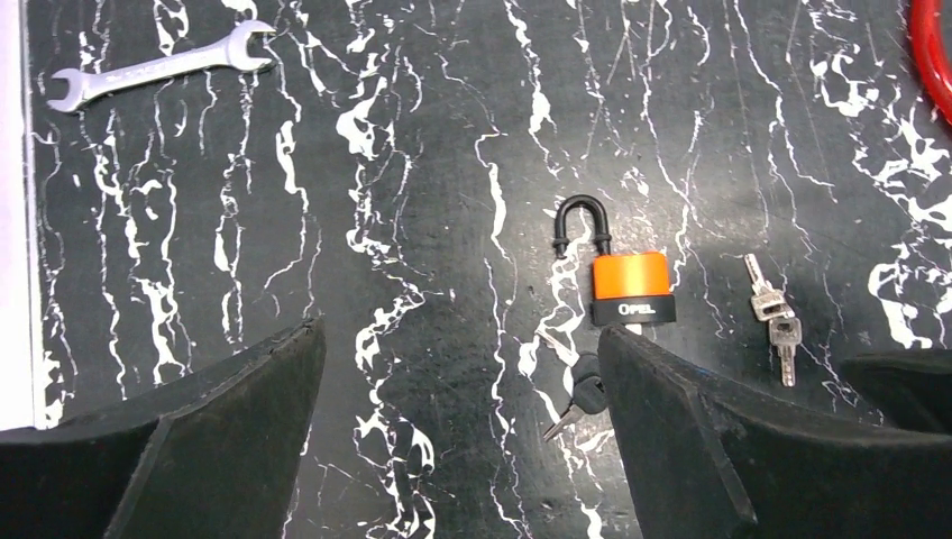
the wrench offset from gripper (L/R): left by 17.2 cm
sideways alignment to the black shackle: right by 7.6 cm
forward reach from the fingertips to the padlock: 8.6 cm
